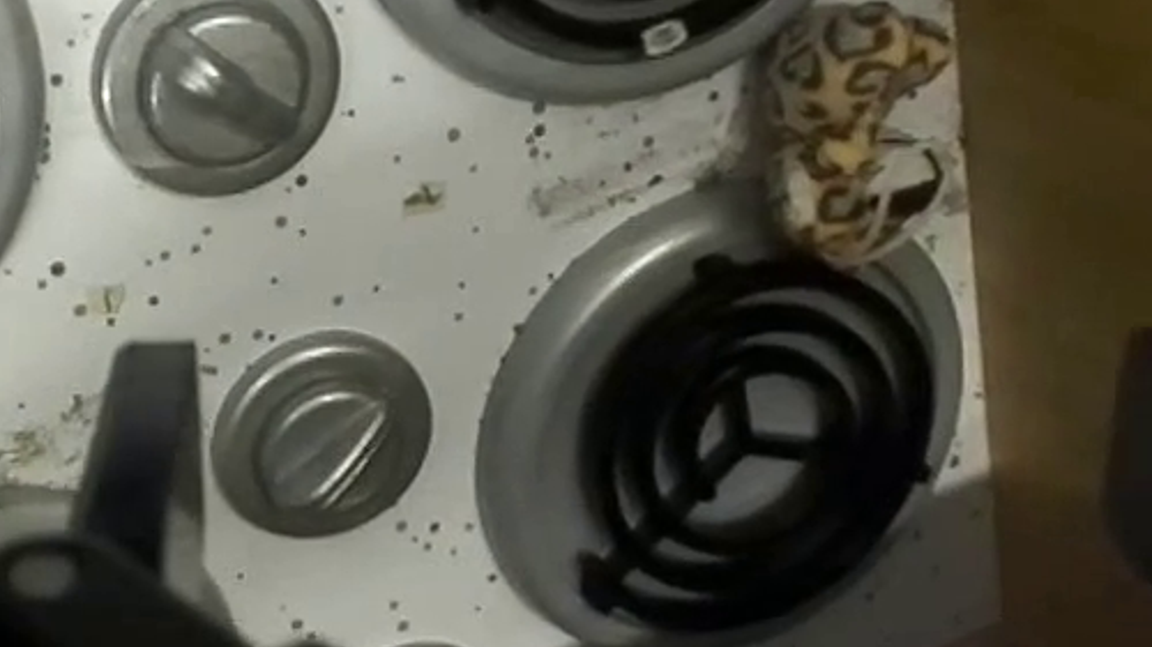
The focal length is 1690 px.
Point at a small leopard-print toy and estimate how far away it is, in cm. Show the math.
Pixel: (853, 56)
Endpoints: (858, 5), (858, 268)
Apparent size = 268 − 5 = 263 px
Real size ≈ 6.1 cm
Depth = focal length × real size ÷ apparent size = 1690 × 6.1 ÷ 263 = 39.2 cm
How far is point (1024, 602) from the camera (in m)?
0.48
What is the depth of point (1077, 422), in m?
0.43
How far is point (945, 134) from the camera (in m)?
0.43
